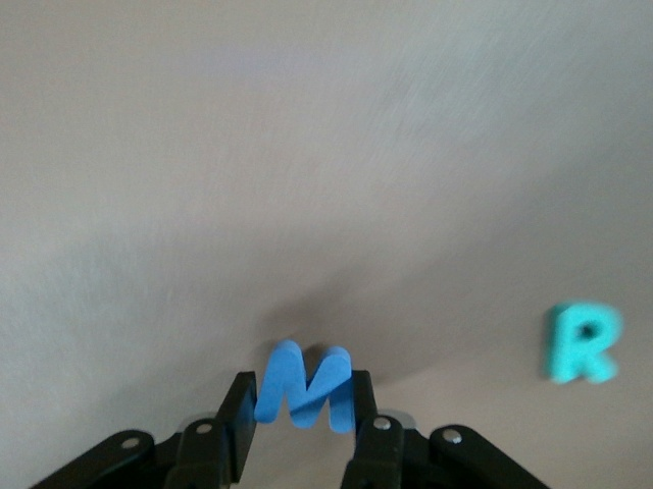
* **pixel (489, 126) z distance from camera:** 16.2 centimeters
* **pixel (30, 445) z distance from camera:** 17.5 centimeters
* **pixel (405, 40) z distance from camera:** 15.7 centimeters
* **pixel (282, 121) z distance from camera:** 15.9 centimeters
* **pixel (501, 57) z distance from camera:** 15.9 centimeters
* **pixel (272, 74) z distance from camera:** 15.7 centimeters
